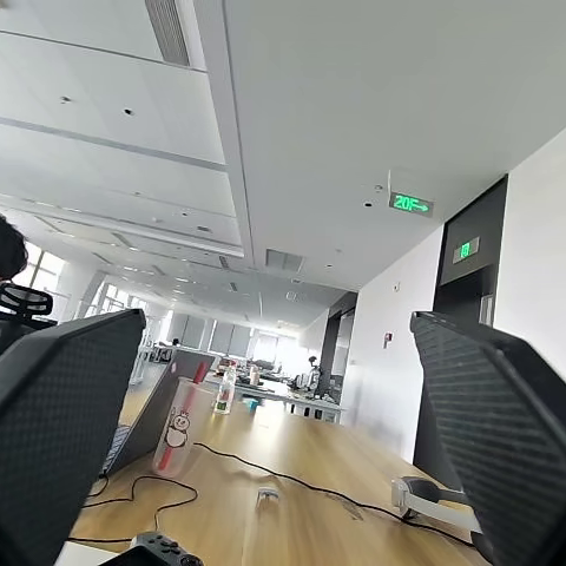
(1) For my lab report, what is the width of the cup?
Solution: The true width of the cup is 6.3 cm.
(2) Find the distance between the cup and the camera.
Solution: The camera's distance to the cup comes out to 68.7 cm.
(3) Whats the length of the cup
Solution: The overall length of the cup works out to 17.5 cm.
